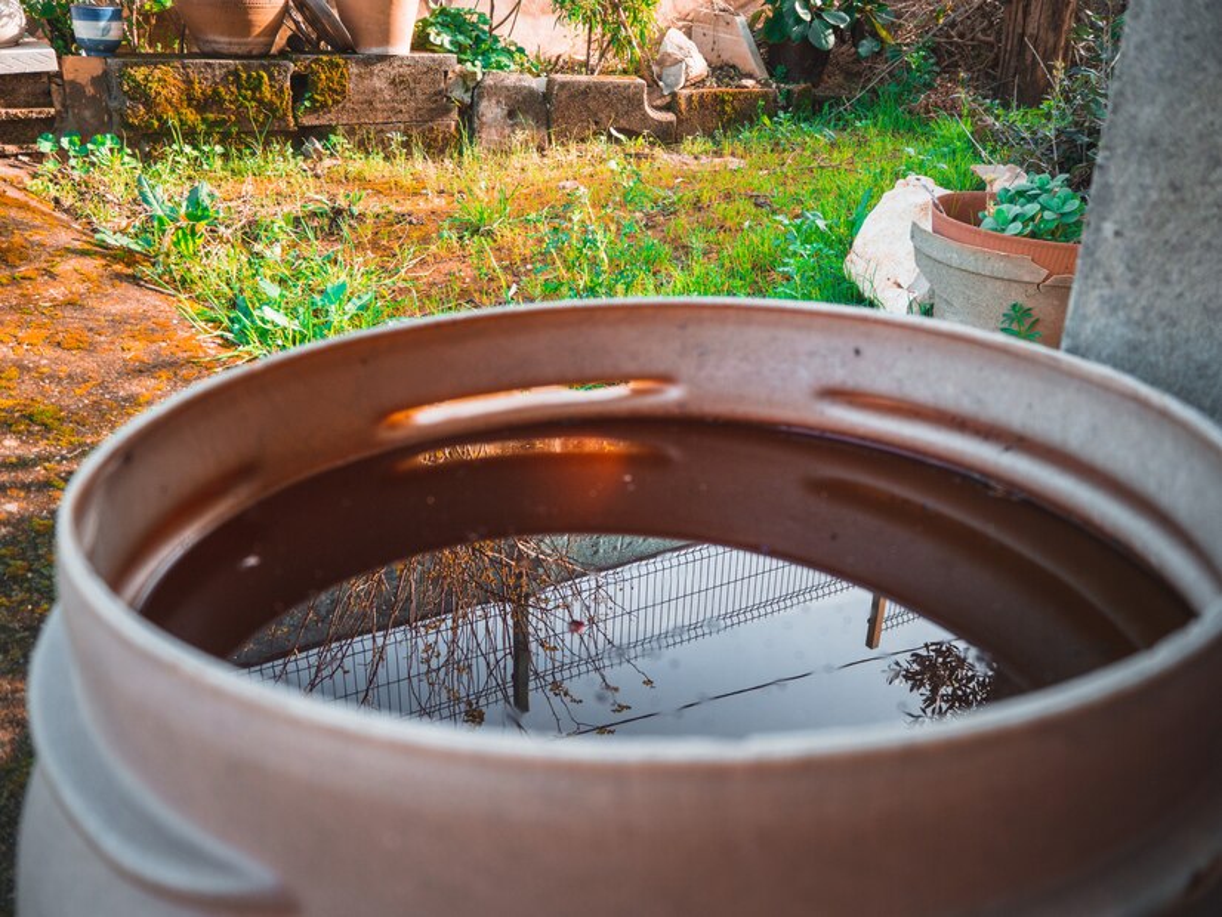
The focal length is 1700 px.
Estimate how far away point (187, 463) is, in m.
1.692
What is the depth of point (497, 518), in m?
1.826
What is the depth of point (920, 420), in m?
1.843
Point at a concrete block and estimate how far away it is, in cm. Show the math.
Location: (200, 95)
Edge pixels: (110, 92), (292, 98)
Span in pixels = sqrt((292 - 110)**2 + (98 - 92)**2) = 182 px
Real span ~ 43.5 cm
Depth = focal length * real span / span in pixels = 1700 * 43.5 / 182 = 406.3 cm
